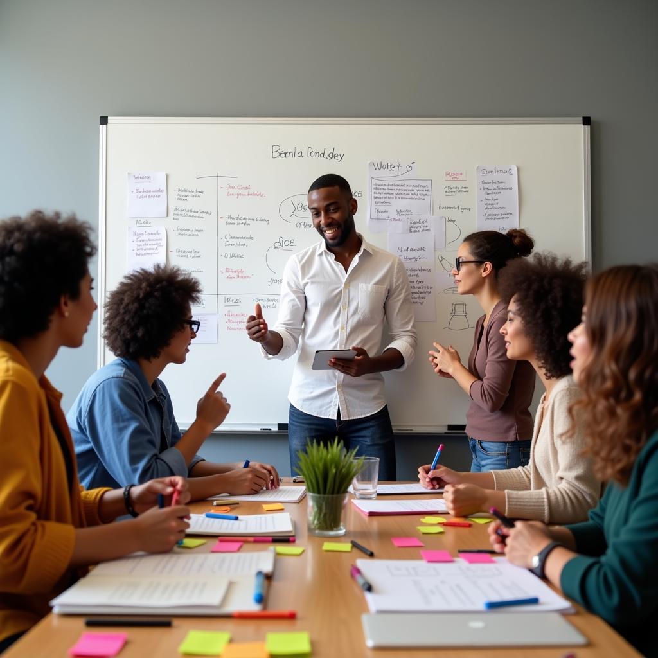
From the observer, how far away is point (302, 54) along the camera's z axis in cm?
333

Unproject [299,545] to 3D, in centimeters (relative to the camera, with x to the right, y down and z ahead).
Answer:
(-6, 47, 141)

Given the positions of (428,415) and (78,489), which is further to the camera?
(428,415)

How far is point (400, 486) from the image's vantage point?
6.72 ft

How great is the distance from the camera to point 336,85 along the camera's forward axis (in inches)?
131

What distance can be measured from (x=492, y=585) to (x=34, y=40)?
350cm

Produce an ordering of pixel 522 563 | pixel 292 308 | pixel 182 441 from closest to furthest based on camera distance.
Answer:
pixel 522 563 < pixel 182 441 < pixel 292 308

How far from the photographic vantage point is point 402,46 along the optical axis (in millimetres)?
3338

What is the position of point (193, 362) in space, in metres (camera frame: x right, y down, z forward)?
(-0.69, 0.17, 3.32)

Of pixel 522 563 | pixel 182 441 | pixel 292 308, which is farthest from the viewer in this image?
pixel 292 308

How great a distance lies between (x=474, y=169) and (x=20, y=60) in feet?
7.99

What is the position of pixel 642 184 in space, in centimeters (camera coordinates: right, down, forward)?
(162, -75, 334)

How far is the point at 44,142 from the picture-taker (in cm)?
340

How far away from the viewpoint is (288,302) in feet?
10.2

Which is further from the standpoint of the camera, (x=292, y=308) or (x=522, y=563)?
(x=292, y=308)

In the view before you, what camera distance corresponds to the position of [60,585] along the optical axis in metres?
1.35

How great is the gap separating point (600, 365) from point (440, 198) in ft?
7.35

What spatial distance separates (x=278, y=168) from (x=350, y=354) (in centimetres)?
112

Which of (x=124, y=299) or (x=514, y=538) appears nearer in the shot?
(x=514, y=538)

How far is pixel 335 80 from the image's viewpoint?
3.33 metres

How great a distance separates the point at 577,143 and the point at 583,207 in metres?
0.33

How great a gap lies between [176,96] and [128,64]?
0.31 m

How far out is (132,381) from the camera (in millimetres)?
1840
